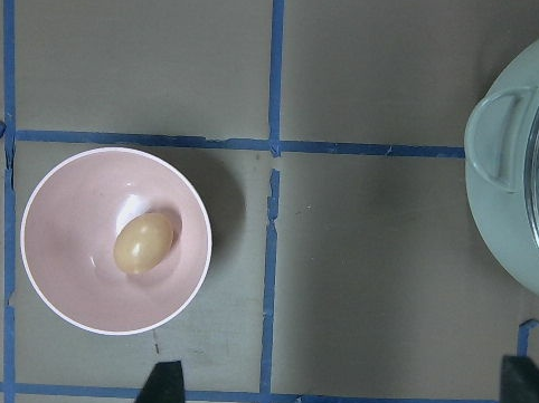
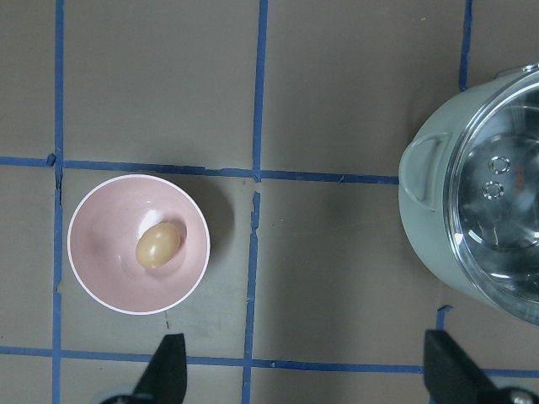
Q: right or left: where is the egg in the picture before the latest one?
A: left
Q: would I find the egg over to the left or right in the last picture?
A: left
